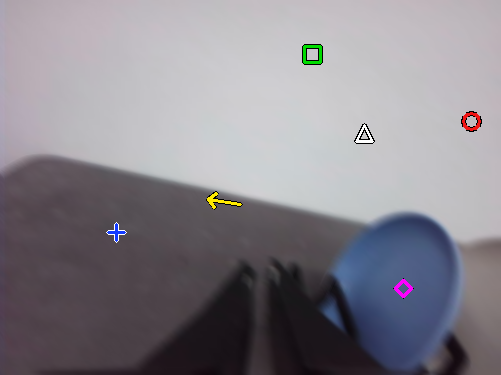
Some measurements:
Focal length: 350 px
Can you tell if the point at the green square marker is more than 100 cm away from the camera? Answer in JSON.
{"result": false}

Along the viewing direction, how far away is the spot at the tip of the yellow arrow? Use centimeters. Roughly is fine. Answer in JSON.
{"result_cm": 76}

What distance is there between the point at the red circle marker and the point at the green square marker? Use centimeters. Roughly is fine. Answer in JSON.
{"result_cm": 35}

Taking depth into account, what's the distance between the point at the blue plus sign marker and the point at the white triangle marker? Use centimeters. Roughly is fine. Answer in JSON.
{"result_cm": 51}

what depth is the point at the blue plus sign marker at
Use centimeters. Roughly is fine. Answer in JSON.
{"result_cm": 56}

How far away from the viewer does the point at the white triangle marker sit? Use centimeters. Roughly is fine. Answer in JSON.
{"result_cm": 73}

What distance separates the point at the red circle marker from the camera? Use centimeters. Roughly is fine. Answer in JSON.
{"result_cm": 72}

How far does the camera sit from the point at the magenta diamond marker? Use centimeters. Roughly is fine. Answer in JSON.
{"result_cm": 40}

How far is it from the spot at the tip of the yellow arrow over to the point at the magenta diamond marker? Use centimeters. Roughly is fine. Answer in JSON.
{"result_cm": 46}

